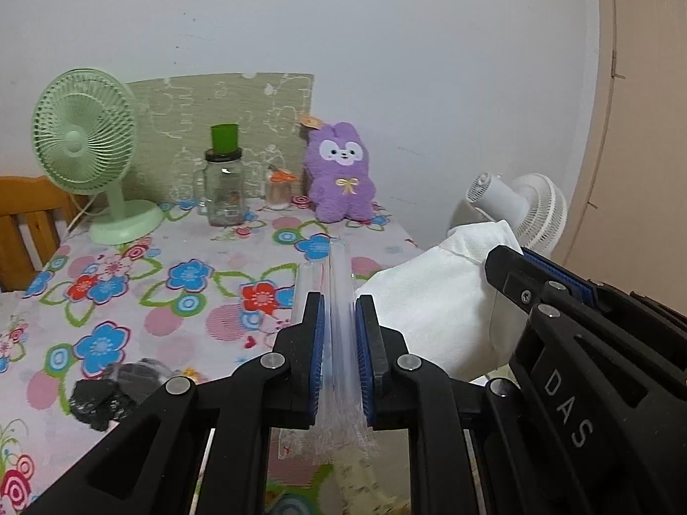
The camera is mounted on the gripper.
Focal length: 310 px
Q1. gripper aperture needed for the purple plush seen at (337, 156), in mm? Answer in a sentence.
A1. The purple plush seen at (337, 156) measures 117 millimeters across.

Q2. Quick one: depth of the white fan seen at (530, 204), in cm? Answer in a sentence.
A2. Measured from the camera, the white fan seen at (530, 204) is 67.2 centimeters away.

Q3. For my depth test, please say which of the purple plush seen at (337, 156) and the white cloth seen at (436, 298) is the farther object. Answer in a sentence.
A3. Comparing the purple plush seen at (337, 156) with the white cloth seen at (436, 298), the object at greater depth is the purple plush.

